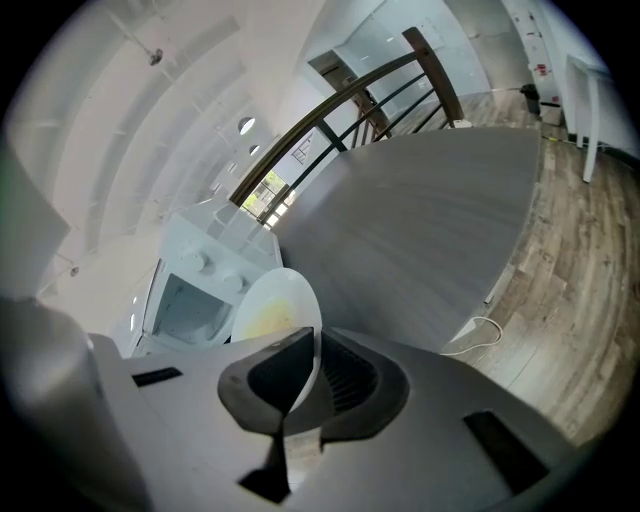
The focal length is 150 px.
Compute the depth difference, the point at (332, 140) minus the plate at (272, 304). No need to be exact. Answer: 664 mm
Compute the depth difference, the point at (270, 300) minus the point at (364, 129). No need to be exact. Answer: -1993 mm
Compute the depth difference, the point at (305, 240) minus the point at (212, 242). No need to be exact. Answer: 190 mm
